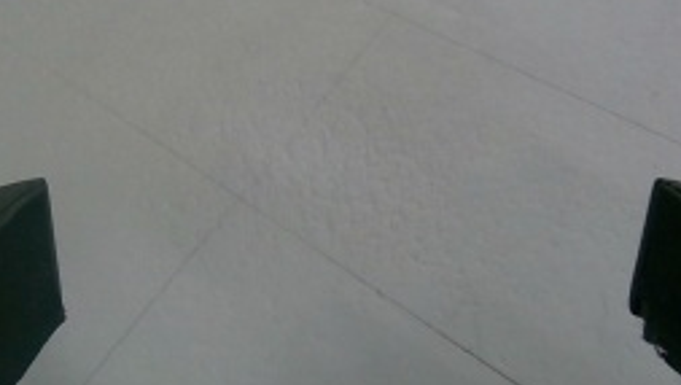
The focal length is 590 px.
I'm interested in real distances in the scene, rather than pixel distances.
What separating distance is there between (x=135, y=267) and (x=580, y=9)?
181 millimetres

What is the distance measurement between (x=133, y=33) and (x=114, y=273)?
0.100m

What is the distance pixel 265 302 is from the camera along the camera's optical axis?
0.177m

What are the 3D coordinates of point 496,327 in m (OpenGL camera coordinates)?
(0.043, -0.038, -0.171)

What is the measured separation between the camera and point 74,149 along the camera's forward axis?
8.03 inches

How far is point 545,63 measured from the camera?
20.9 cm

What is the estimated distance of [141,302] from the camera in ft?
0.586

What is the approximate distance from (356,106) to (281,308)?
0.075m

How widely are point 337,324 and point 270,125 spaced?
0.073 meters

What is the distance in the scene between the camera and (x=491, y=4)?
0.727ft

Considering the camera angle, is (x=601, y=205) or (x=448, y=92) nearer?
(x=601, y=205)

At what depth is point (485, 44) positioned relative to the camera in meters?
0.214

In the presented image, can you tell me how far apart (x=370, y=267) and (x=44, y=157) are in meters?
0.123

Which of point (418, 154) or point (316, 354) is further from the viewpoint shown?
point (418, 154)

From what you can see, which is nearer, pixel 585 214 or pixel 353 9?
pixel 585 214

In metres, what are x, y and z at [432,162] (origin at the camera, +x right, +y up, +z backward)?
(0.029, 0.010, -0.194)

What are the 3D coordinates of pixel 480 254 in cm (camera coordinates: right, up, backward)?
(4.1, -1.8, -18.1)

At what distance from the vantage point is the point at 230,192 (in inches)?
7.61

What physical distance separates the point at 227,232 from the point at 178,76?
0.223ft

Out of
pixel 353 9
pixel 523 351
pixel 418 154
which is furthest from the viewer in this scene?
pixel 353 9

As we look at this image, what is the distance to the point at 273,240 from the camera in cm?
18.5

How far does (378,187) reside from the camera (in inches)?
7.54

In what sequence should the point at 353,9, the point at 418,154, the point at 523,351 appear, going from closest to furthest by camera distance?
the point at 523,351
the point at 418,154
the point at 353,9
